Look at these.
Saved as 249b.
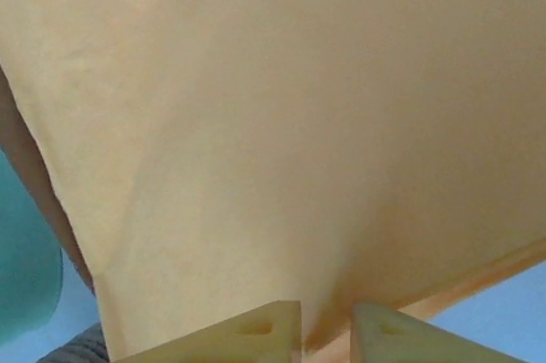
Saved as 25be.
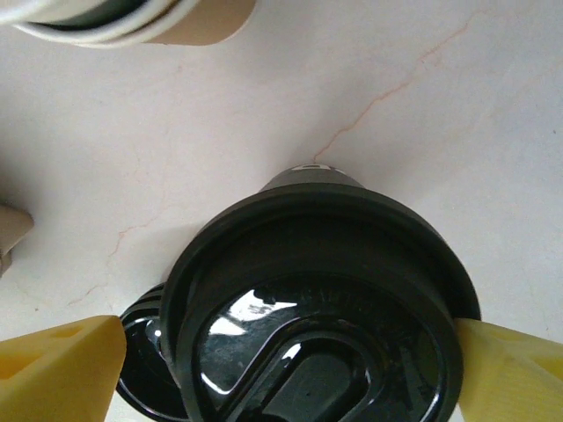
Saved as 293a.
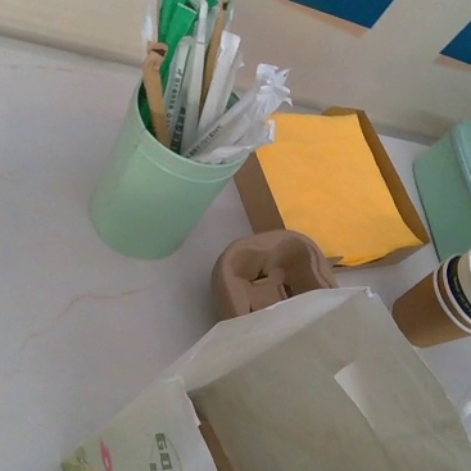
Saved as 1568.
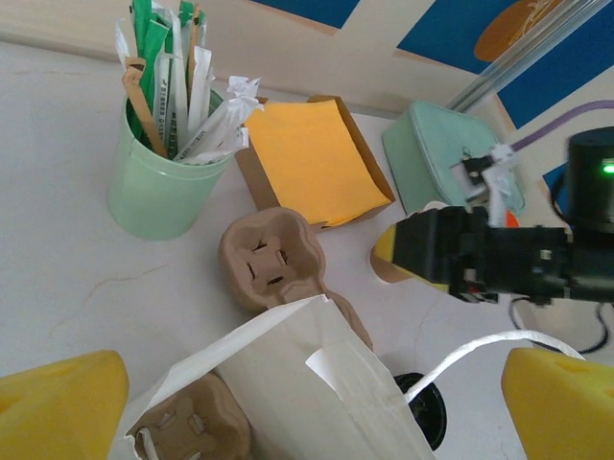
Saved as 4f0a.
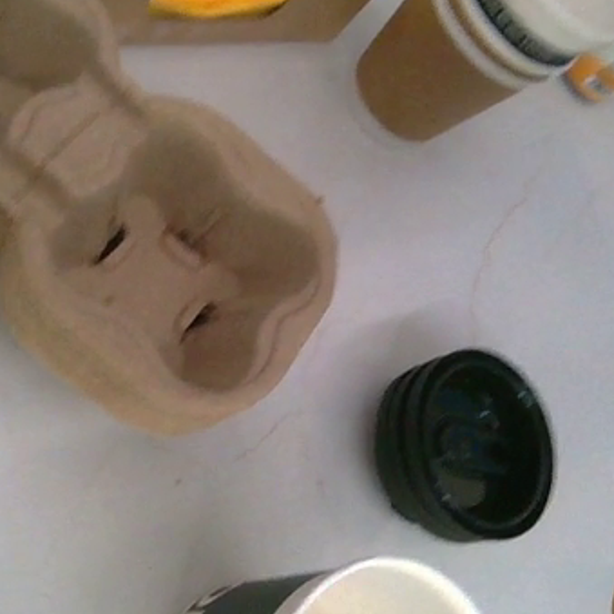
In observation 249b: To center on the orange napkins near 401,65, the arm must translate right.
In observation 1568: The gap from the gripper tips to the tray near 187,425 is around 13.3 inches.
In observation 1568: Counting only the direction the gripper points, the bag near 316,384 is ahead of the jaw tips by 4.2 inches.
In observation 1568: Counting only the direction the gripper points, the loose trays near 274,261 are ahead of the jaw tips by 12.6 inches.
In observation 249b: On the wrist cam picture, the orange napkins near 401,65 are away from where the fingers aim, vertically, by 1.4 inches up.
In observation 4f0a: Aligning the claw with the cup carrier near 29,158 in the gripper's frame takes 2.8 inches to the left and 0.8 inches up.
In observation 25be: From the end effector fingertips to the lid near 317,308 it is 0.7 inches.
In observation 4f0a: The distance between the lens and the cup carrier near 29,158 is 8.9 inches.
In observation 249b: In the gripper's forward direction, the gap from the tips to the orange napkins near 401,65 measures 1.6 inches.
